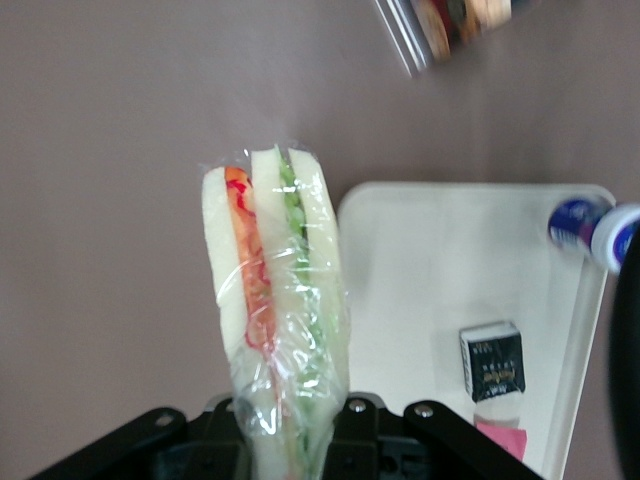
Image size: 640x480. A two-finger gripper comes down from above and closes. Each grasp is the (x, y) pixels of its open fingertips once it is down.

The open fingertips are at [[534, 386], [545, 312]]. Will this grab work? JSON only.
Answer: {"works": false, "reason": "misses"}

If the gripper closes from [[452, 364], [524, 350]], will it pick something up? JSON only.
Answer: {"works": true}

